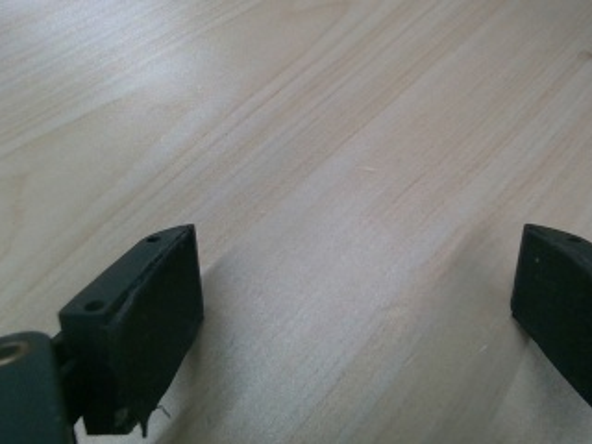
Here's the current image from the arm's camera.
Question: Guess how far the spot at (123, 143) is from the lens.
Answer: Looks like 0.137 metres.

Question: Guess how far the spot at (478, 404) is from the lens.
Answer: Looks like 0.091 metres.

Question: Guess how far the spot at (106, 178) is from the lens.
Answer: Looks like 0.130 metres.

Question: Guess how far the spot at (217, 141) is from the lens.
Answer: Looks like 0.135 metres.

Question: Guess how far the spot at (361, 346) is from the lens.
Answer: Looks like 0.100 metres.

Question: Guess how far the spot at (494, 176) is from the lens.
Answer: Looks like 0.122 metres.

